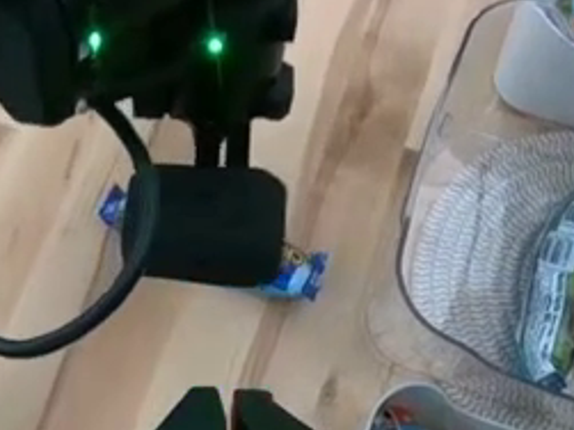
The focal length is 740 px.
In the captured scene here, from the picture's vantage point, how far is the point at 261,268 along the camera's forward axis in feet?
0.929

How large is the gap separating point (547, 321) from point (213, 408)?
338 mm

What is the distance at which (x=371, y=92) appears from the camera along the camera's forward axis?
47.3 cm

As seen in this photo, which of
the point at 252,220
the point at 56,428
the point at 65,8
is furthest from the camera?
the point at 56,428

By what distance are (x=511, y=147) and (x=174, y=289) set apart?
21.3 centimetres

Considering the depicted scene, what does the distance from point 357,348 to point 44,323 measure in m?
0.175

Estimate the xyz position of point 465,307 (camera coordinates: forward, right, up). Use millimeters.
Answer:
(424, 95, -52)

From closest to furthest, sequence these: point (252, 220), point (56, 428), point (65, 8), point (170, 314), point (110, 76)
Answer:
point (65, 8) < point (110, 76) < point (252, 220) < point (56, 428) < point (170, 314)

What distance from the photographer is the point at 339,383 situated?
40.7 cm

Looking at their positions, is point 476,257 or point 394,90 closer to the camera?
point 476,257

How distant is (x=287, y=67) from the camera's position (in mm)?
317

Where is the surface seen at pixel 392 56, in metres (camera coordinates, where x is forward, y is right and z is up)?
(0.483, 0.061, 0.096)

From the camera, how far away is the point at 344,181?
45.0cm

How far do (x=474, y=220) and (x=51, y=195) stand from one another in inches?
9.56

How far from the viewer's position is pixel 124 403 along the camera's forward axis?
0.387 m

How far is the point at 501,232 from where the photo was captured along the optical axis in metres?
0.443

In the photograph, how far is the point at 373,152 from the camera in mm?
459

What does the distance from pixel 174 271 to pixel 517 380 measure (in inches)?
8.33

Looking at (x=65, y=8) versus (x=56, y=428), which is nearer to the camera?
(x=65, y=8)

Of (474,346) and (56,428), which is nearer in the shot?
(56,428)

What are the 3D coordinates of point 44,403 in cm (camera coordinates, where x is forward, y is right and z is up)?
(38.1, -13.1, -10.2)

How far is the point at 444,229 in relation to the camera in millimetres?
440

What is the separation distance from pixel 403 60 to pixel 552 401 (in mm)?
217
